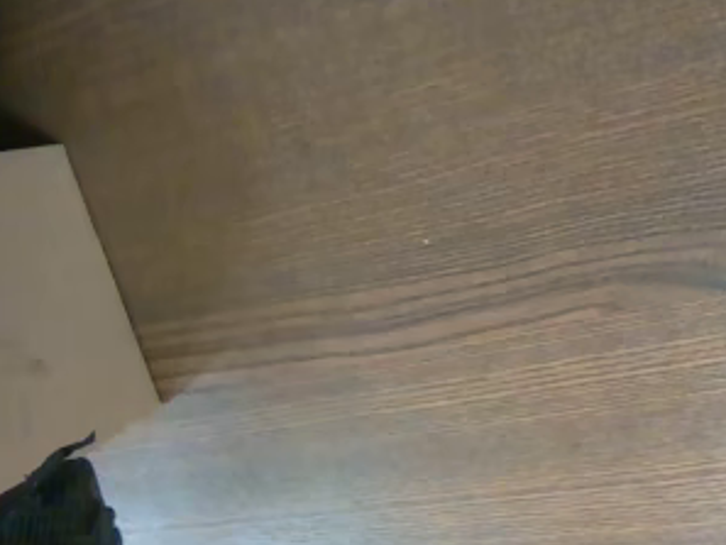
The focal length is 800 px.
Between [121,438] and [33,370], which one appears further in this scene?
[121,438]

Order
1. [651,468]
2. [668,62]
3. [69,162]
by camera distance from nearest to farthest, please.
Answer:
[668,62]
[651,468]
[69,162]

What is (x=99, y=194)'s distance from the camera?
396mm

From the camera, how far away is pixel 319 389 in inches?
14.64

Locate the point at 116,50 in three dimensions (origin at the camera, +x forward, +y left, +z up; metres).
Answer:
(0.371, 0.109, 0.100)

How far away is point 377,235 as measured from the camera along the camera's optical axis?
33.9cm

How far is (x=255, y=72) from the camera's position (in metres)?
0.34

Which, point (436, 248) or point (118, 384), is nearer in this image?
point (436, 248)

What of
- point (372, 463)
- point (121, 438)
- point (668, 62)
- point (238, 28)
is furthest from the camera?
point (121, 438)

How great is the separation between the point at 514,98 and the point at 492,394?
124 mm

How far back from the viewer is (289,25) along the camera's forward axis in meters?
0.33

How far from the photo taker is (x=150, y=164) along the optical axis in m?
0.38

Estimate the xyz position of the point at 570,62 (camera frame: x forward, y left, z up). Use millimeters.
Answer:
(285, -78, 79)

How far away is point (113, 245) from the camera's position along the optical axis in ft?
1.31

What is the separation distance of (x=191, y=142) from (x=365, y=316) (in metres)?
0.11

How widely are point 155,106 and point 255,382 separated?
5.25 inches

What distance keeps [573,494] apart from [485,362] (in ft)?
0.22

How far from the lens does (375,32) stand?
0.32m

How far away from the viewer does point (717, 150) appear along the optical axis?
0.27m

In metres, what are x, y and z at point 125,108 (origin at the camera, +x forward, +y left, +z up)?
(0.377, 0.105, 0.075)

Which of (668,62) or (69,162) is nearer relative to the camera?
(668,62)

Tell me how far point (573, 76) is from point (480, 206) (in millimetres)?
64

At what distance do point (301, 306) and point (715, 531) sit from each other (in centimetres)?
19.8
